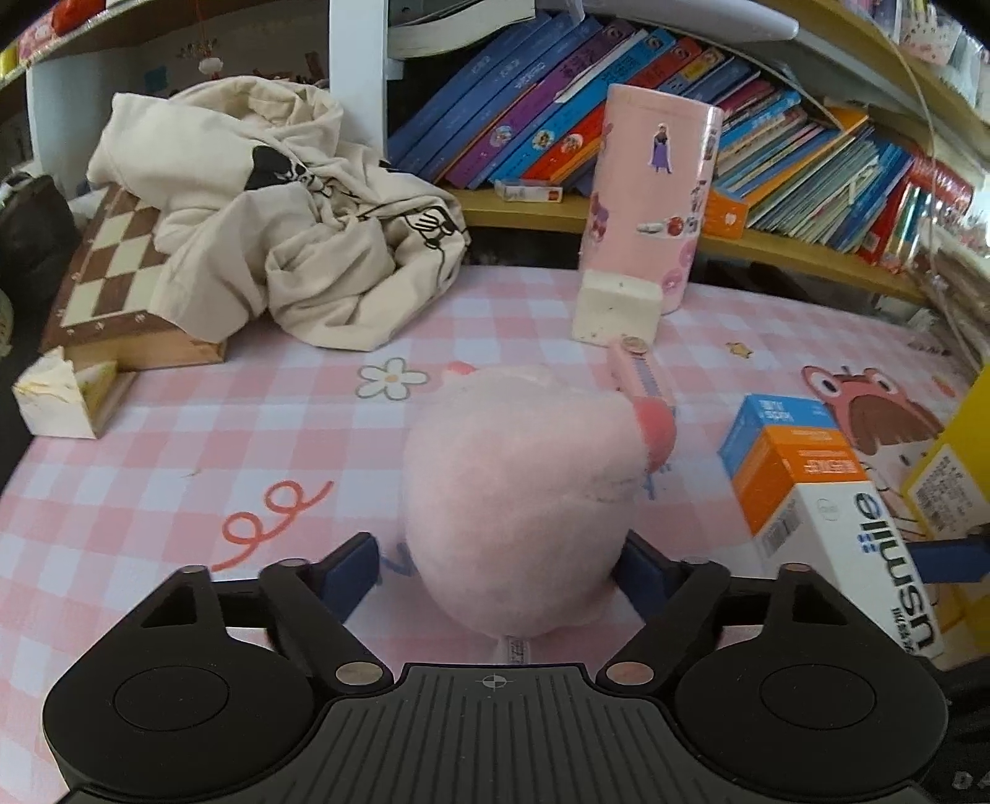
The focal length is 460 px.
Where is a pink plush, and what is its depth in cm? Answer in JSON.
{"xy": [524, 470], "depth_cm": 10.4}
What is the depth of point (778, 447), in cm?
17.5
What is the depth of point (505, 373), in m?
0.134
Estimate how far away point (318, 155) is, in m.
0.243
